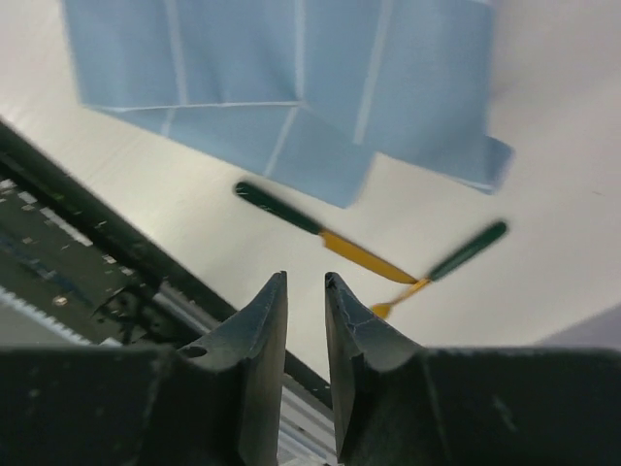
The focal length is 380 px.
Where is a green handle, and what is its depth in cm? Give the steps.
Position in the image: (250, 193)
Opposite edges: (236, 185), (320, 230)
Size in the image = sqrt((320 - 236)^2 + (230 - 185)^2) = 95 px
True size ≈ 8.2 cm
Distance from the camera = focal length * true size / size in the image = 380 * 8.2 / 95 = 32.8 cm
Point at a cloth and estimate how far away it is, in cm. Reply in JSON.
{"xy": [289, 89], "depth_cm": 27.3}
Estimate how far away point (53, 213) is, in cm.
32.9
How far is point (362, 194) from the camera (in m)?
0.319
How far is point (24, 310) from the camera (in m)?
0.384
